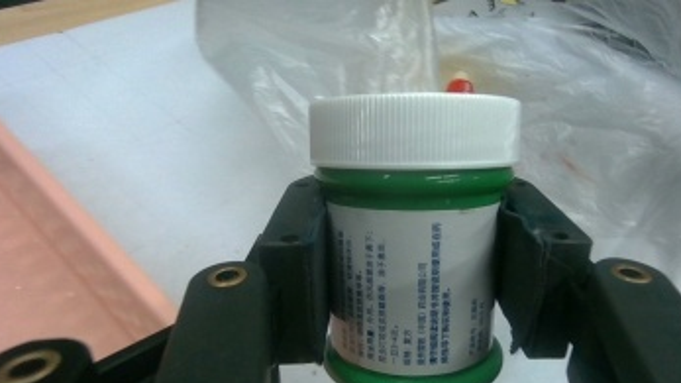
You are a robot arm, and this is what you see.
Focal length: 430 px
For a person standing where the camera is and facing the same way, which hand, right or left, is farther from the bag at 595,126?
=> left
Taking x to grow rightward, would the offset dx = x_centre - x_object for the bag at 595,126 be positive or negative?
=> negative
